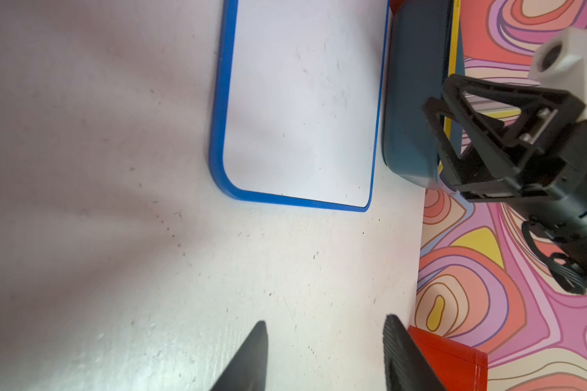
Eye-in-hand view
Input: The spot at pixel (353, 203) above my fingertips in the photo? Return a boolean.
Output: True.
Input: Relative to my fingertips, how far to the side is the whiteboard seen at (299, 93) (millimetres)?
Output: It comes to 14 mm to the left.
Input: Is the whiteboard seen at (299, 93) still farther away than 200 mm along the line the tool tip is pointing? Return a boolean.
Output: False
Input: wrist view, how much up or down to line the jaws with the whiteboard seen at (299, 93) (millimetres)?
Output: It's 77 mm up.
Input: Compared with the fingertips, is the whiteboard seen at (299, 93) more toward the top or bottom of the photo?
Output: The whiteboard seen at (299, 93) is closer to the top edge than the fingertips.
